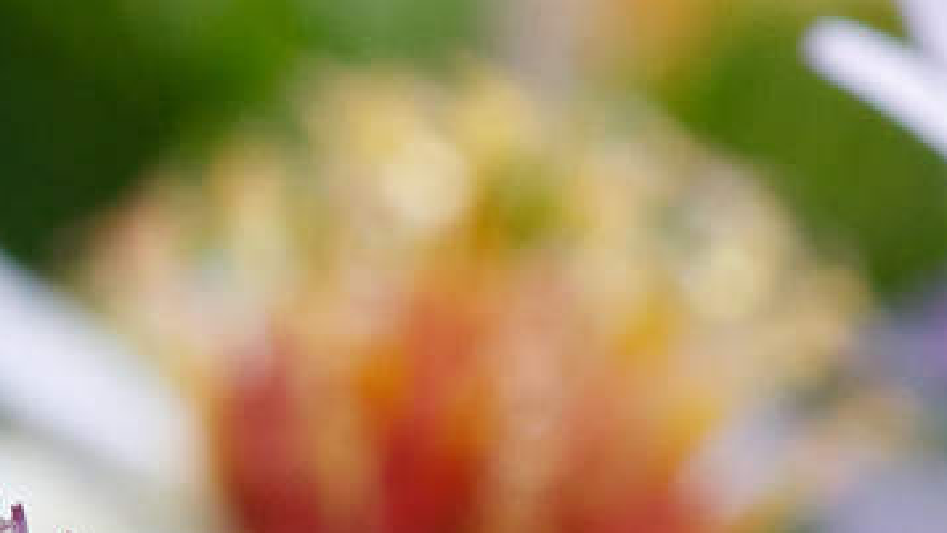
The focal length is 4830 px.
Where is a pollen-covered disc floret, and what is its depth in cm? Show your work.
Position in the image: (492, 351)
Endpoints: (96, 263), (847, 430)
Apparent size = √((847 - 96)² + (430 - 263)²) = 769 px
True size ≈ 1.1 cm
Distance from the camera = focal length · true size / apparent size = 4830 · 1.1 / 769 = 6.9 cm
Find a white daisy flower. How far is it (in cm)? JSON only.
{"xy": [380, 515], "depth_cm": 6.4}
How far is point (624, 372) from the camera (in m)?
0.069
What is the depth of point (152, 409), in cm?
6.6
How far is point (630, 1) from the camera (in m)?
0.088
